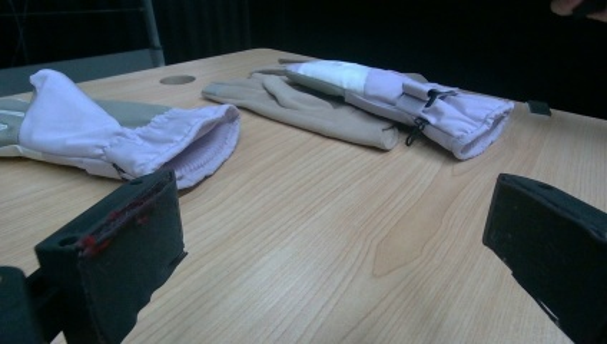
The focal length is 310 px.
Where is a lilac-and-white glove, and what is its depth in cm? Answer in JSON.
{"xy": [460, 118], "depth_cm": 26.2}
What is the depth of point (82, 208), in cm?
20.1
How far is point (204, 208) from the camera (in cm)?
20.6
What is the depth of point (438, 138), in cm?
26.7
